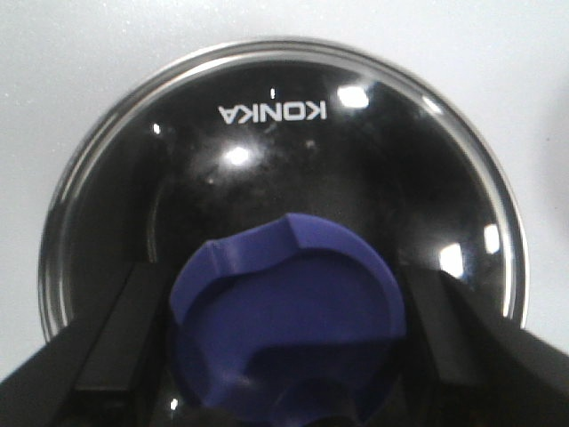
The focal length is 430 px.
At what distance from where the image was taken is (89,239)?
0.541 ft

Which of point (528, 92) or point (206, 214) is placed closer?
point (206, 214)

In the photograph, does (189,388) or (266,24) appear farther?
(266,24)

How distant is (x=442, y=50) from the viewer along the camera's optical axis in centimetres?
24.3

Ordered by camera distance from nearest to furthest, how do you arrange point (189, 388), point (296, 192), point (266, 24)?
1. point (189, 388)
2. point (296, 192)
3. point (266, 24)

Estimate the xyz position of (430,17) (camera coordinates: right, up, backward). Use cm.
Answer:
(8.0, 9.7, -24.1)

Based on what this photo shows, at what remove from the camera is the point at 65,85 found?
245mm

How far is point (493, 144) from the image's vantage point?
251mm

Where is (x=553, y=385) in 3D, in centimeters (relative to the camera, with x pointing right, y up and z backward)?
(4.0, -2.9, -6.6)

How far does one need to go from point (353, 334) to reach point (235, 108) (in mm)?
86

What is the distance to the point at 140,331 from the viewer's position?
0.084 meters

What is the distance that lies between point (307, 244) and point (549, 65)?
0.740 feet

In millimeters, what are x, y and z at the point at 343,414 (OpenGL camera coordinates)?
(12, -45, -91)

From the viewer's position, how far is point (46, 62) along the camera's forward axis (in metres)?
0.244

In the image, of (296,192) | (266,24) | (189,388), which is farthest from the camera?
(266,24)

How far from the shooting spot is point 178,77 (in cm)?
15.2

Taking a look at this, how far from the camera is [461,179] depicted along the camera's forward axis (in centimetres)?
15.6

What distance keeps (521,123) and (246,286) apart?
218 millimetres

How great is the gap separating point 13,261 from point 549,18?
1.093 feet

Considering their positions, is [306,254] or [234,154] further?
[234,154]

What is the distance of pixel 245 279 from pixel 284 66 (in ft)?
0.267

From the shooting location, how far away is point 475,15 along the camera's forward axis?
0.242 metres
